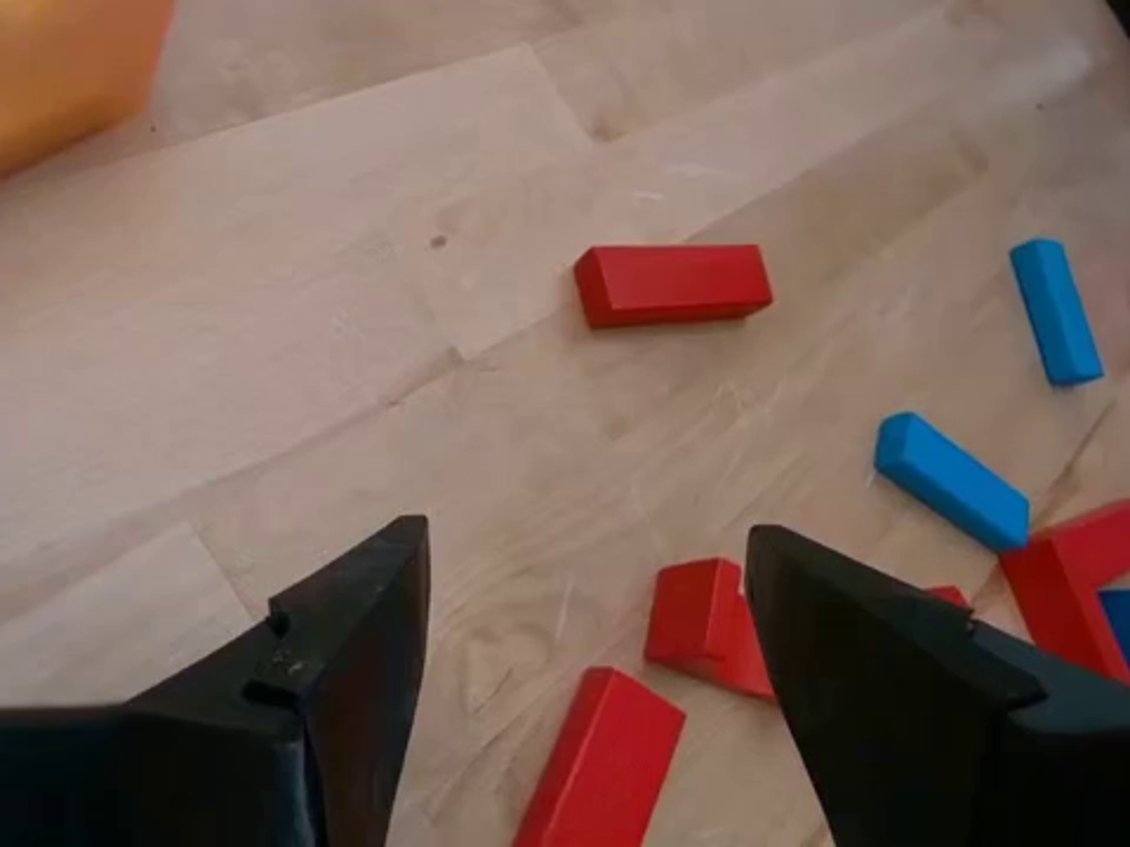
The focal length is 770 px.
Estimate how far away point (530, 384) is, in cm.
24.8
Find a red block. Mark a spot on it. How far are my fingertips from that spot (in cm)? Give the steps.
Where the fingertips would meet: pixel (594, 564), depth ~ 11.0 cm
Red block: pixel (674, 281), depth ~ 26.8 cm
Ahead = object depth - fingertip depth = 26.8 - 11.0 = 15.8 cm
Right of the fingertips ~ 4.3 cm
Down from the fingertips ~ -7.2 cm
Distance = sqrt(ahead**2 + right**2 + down**2) = sqrt(15.8**2 + 4.3**2 + (-7.2)**2) = 17.9 cm
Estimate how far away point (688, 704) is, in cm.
24.2
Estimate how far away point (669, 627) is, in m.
0.23
